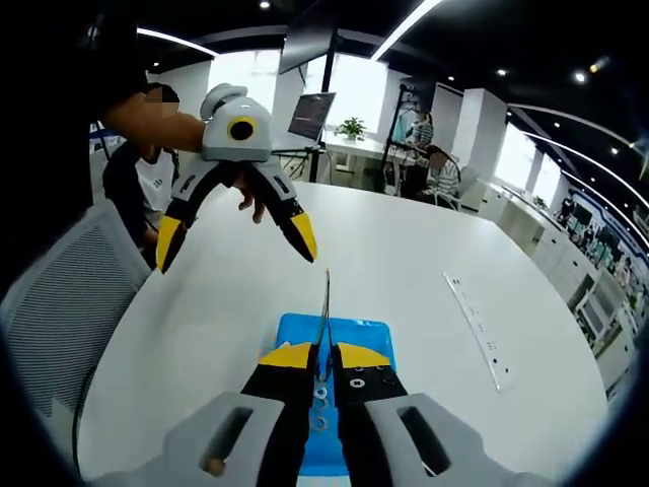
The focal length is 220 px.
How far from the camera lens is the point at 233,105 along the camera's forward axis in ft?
0.51

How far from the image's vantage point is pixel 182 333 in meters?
0.22

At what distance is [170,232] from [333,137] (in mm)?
3006

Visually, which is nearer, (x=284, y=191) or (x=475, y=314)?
(x=284, y=191)

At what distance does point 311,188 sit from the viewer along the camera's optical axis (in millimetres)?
726

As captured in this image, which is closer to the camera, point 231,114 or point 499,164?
point 231,114

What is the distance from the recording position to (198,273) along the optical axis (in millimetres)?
315

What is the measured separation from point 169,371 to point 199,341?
0.198 feet

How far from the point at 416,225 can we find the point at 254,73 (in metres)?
4.61

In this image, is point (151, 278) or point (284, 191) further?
point (151, 278)

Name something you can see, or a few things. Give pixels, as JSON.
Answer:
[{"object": "tweezers", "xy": [325, 308]}]

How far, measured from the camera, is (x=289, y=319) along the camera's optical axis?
0.22 metres

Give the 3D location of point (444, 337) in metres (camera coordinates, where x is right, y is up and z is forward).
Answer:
(0.187, -0.140, 0.279)

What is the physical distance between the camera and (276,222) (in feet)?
0.72

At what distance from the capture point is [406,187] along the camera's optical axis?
225.7 centimetres

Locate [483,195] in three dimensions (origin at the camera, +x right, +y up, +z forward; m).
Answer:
(2.913, 0.976, 3.103)

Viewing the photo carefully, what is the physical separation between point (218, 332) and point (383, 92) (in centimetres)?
457.9

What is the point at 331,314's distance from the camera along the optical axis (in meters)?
0.30
